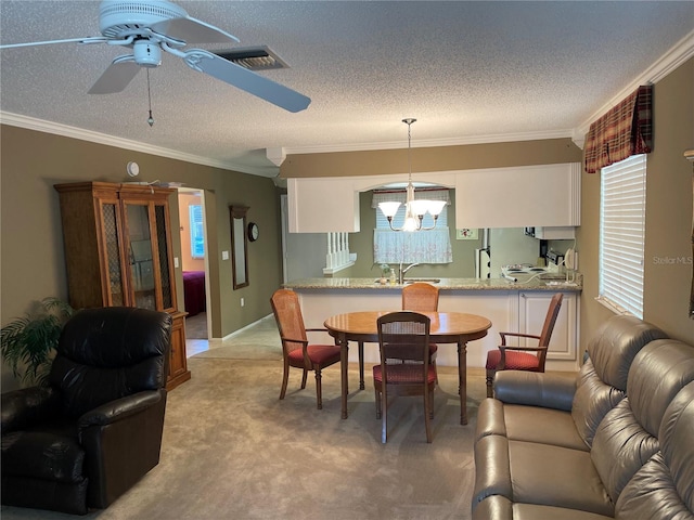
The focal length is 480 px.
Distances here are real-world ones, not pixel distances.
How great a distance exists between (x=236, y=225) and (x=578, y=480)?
17.6 ft

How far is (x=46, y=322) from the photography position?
11.1ft

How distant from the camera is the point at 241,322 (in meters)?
6.83

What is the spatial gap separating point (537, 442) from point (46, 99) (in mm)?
3522

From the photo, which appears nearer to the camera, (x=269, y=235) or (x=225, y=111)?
(x=225, y=111)

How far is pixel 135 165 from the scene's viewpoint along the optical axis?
15.3 ft

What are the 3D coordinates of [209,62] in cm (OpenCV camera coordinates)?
(-47, -67, 164)

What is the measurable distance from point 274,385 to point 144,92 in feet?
9.29

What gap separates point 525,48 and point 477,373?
3.35m

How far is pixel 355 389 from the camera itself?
4480 mm

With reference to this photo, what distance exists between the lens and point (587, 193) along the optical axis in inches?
178

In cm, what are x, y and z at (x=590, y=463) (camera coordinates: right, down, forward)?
(114, 95, 226)

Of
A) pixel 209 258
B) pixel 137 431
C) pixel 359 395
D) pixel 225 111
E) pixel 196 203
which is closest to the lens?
pixel 137 431

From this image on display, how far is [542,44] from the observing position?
231cm

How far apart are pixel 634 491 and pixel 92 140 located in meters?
4.50

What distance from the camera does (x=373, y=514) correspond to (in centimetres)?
255

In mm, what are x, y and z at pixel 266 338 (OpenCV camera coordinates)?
(-1067, 1038, 6375)

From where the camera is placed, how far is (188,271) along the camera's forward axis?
916 centimetres

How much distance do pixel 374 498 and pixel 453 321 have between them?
1.64 metres

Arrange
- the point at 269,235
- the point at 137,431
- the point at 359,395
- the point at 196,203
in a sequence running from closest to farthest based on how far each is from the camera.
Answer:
the point at 137,431
the point at 359,395
the point at 269,235
the point at 196,203

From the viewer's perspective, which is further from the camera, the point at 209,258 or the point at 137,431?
the point at 209,258

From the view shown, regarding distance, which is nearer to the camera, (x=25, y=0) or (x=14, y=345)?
(x=25, y=0)

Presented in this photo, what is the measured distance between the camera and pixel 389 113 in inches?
145
